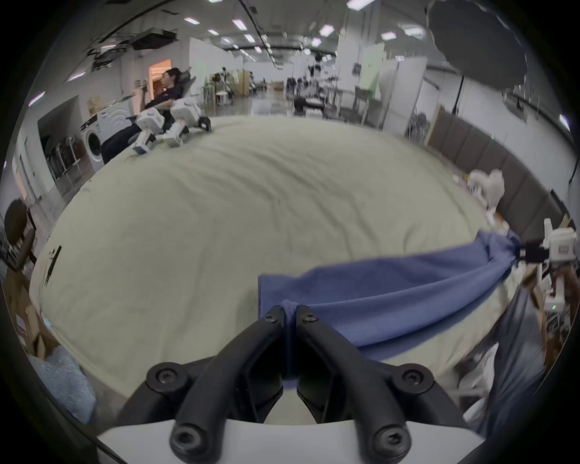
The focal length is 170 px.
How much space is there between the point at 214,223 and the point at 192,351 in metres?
0.184

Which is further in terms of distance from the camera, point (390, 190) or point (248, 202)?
point (390, 190)

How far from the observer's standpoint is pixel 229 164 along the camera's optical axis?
38.6 cm

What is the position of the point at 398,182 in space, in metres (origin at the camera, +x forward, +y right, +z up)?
(0.415, 0.310, 0.142)

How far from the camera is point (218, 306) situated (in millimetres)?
169

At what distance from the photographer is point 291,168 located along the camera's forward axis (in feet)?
1.278

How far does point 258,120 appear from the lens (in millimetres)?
730

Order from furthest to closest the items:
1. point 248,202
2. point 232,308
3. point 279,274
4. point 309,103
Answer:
point 309,103 > point 248,202 > point 279,274 > point 232,308

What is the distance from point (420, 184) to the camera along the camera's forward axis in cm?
44.4

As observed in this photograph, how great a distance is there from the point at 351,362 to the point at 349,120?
4390 millimetres

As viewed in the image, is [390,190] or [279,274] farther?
[390,190]

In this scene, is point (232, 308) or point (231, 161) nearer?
point (232, 308)

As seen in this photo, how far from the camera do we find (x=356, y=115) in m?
3.811

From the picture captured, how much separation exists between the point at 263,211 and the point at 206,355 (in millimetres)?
222

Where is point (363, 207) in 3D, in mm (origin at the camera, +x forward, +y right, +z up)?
(312, 143, 48)

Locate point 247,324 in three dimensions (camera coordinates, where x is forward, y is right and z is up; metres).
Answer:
(0.159, -0.044, -0.096)

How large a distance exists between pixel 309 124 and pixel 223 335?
89.3 cm

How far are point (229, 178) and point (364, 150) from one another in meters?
0.507

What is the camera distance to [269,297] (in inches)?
6.82

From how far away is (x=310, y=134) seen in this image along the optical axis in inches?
24.19

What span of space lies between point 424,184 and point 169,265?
702 mm

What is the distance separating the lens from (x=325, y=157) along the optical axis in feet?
1.503

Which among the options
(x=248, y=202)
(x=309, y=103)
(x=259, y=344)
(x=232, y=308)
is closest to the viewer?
(x=259, y=344)
